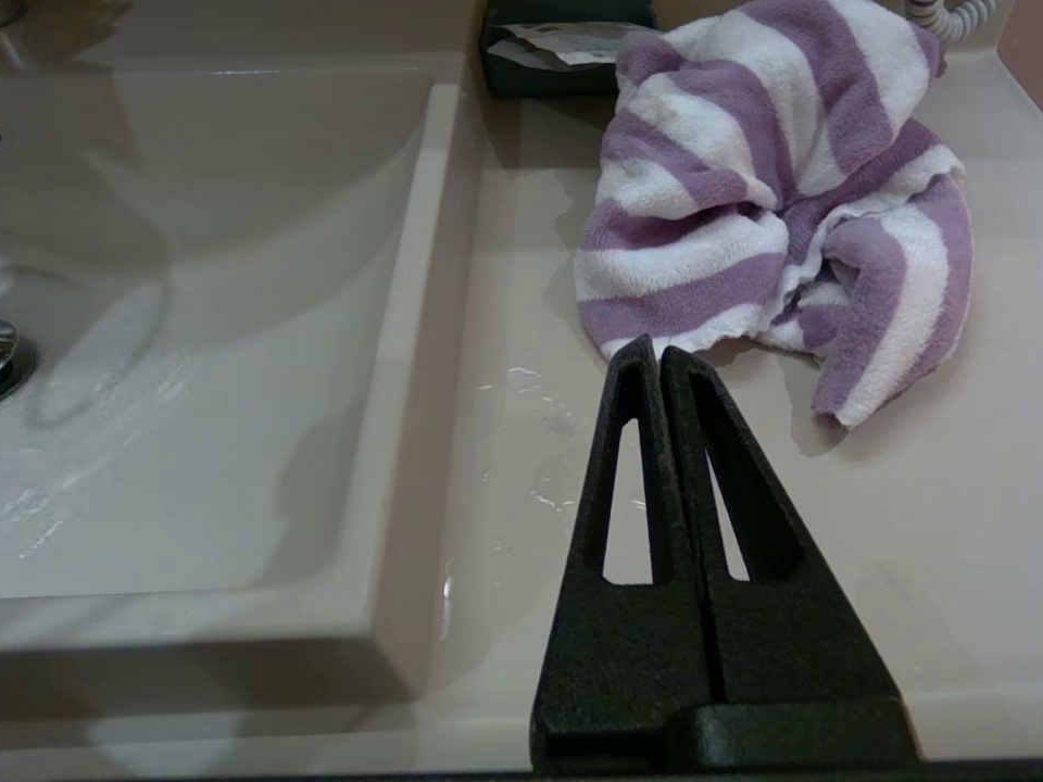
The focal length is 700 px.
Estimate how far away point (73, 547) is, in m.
0.315
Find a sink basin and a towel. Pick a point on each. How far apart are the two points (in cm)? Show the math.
Sink basin: pixel (202, 224), depth ≈ 41.6 cm
Towel: pixel (781, 231), depth ≈ 31.1 cm
Offset in the image plane ≈ 32.2 cm
Depth offset = 41.6 - 31.1 = 10.5 cm
Total distance = √(offset in the image plane² + depth offset²) = √(32.2² + 10.5²) = 33.9 cm
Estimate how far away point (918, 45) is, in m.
0.287
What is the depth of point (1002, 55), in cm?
48.1
